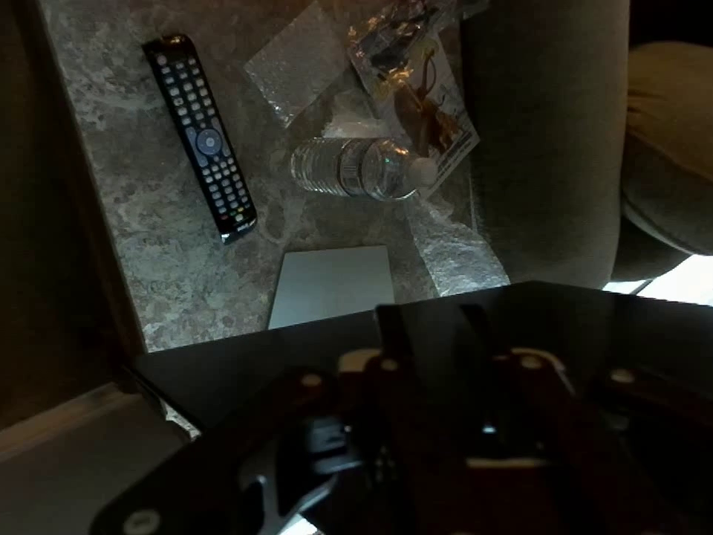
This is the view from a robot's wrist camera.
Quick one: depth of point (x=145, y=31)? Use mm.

Roughly 511 millimeters.

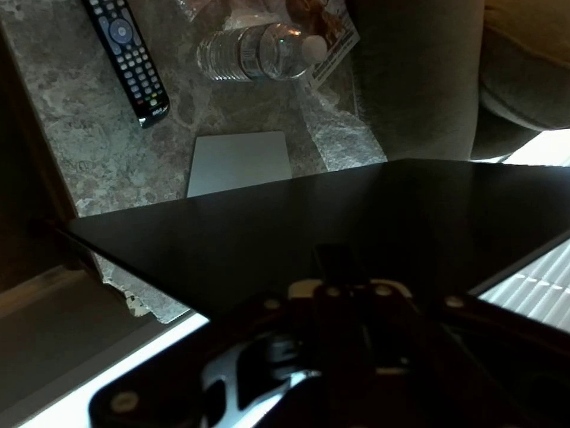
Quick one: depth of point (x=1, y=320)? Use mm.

Roughly 904 millimeters.

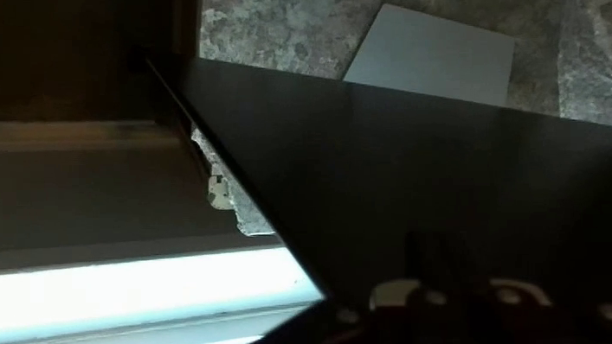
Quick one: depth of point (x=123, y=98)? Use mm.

Roughly 1098 millimeters.

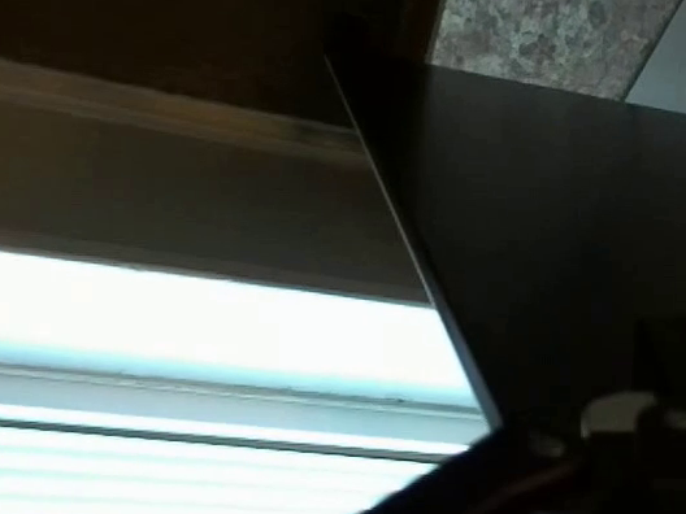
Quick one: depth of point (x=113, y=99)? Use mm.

Roughly 1104 millimeters.

